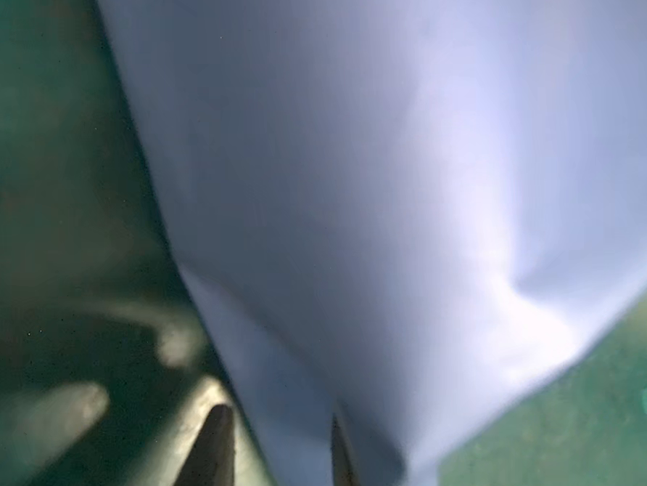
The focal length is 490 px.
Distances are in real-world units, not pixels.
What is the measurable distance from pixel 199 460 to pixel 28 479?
39 mm

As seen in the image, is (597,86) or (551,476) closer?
(597,86)

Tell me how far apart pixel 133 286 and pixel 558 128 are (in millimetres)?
84

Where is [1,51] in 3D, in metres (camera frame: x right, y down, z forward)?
(-0.060, -0.033, 0.082)

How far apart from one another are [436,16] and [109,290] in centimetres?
8.2

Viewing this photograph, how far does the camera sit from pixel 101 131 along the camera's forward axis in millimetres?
94

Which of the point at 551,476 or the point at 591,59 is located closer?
the point at 591,59

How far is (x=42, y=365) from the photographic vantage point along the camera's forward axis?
0.093 metres

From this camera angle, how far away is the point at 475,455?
182mm

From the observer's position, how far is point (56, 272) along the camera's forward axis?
0.304ft

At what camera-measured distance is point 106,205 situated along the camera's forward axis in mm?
97

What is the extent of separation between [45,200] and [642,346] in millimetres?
273

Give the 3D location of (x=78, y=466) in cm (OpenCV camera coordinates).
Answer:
(-4.8, 4.0, 9.9)

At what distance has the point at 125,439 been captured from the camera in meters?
0.105

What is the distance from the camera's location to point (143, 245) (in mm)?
103

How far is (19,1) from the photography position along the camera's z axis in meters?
0.082

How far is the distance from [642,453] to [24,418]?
0.274 m

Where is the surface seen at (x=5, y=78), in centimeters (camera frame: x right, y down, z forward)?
(-5.9, -2.8, 8.3)

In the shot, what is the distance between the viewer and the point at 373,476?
0.076 metres
